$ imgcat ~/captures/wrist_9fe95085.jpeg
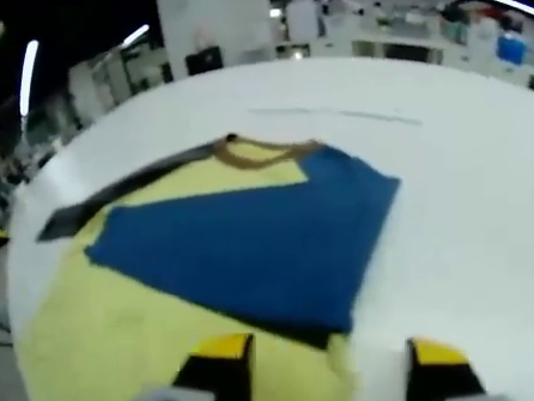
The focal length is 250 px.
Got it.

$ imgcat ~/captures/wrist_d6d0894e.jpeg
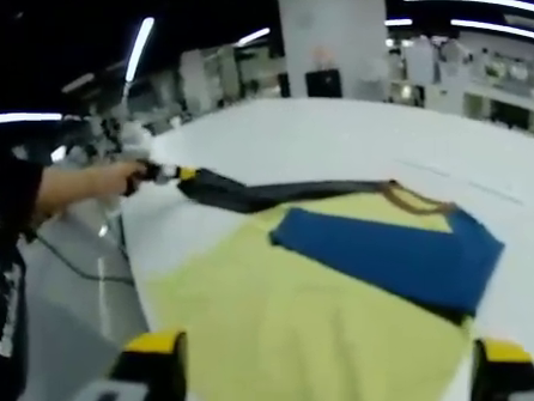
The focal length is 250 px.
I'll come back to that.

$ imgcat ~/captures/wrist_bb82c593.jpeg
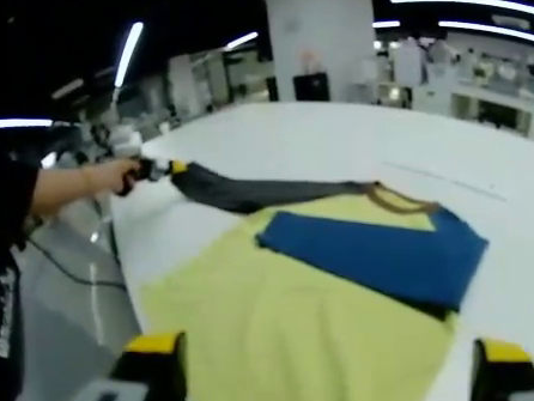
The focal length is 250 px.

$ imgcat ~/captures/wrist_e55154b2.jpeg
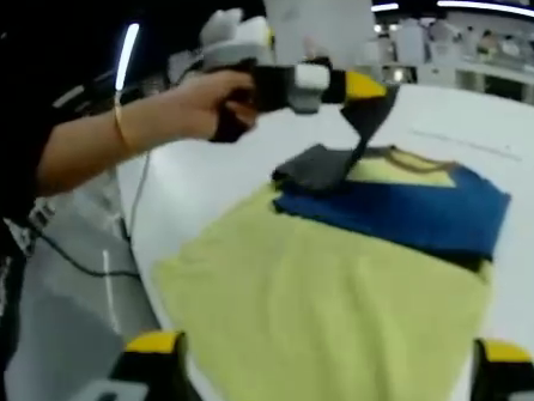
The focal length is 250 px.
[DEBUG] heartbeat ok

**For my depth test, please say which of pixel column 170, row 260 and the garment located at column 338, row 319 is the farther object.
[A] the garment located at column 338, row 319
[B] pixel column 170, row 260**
B

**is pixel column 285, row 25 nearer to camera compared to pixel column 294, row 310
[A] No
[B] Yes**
A

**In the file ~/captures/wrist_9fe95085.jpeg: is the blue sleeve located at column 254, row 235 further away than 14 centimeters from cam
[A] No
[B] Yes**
B

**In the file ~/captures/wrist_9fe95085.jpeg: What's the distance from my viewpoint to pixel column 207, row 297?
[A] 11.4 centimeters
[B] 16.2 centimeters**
B

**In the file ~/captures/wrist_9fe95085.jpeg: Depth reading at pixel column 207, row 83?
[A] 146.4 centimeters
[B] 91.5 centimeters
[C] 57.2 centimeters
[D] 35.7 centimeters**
B

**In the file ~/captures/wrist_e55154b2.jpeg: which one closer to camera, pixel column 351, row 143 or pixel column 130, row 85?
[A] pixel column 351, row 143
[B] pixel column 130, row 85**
A

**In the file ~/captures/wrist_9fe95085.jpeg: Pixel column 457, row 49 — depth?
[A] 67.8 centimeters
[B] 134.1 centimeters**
B

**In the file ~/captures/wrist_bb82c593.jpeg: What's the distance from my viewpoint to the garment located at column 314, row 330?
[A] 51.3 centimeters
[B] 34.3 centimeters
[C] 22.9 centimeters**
C

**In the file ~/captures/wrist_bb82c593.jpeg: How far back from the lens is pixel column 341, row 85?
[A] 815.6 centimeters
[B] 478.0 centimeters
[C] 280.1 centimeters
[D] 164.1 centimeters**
C

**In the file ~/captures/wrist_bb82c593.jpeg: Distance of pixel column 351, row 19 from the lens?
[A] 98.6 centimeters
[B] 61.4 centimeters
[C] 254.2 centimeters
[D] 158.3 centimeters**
C

